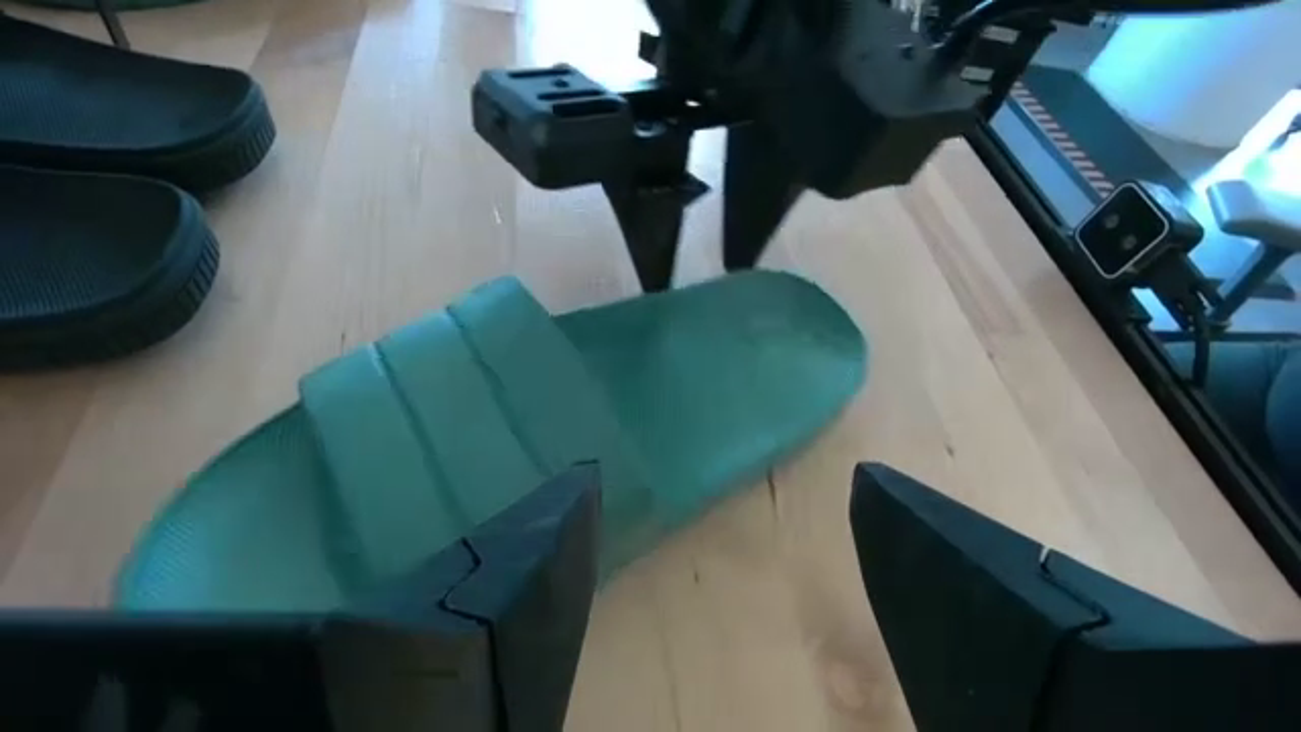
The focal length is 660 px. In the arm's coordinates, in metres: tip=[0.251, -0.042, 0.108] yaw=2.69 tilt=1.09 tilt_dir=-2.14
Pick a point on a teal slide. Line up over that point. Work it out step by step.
Teal slide: at (499, 389)
Where the gripper would land: (601, 697)
Gap right in the image ≈ -0.044 m
Gap up in the image ≈ 0.072 m
Image right, in the arm's axes = (cos(yaw), sin(yaw)) = (cos(2.69), sin(2.69)) = (-0.900, 0.436)
Image up, in the arm's axes = (-sin(yaw), cos(yaw)) = (-0.436, -0.900)
Move = gap right × image right + gap up × image up = -0.044 × (-0.900, 0.436) + 0.072 × (-0.436, -0.900) = (0.008, -0.084) m
Goal = tip + move = (0.251, -0.042) + (0.008, -0.084) = (0.259, -0.126) m
Length of the move = √(0.008² + (-0.084)²) = 0.084 m
Lined up before the move (within 0.02 m)? 0.084 ≥ 0.02, so no
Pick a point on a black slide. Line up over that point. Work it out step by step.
Black slide: at (106, 273)
Where the gripper would land: (601, 697)
Gap right in the image ≈ -0.179 m
Gap up in the image ≈ 0.110 m
Image right, in the arm's axes = (cos(yaw), sin(yaw)) = (cos(2.69), sin(2.69)) = (-0.900, 0.436)
Image up, in the arm's axes = (-sin(yaw), cos(yaw)) = (-0.436, -0.900)
Move = gap right × image right + gap up × image up = -0.179 × (-0.900, 0.436) + 0.110 × (-0.436, -0.900) = (0.113, -0.177) m
Goal = tip + move = (0.251, -0.042) + (0.113, -0.177) = (0.364, -0.219) m
Length of the move = √(0.113² + (-0.177)²) = 0.210 m
Lined up before the move (within 0.02 m)? 0.210 ≥ 0.02, so no
